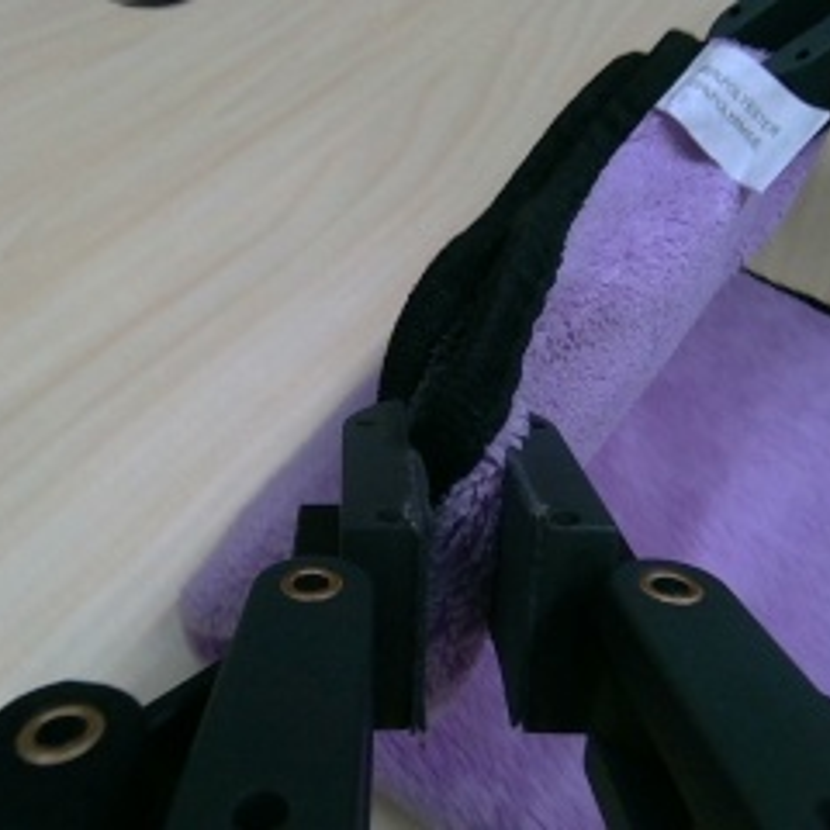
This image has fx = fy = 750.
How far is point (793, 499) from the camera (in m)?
0.19
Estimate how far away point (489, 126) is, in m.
0.30
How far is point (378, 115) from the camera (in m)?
0.30
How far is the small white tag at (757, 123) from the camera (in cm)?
16.7
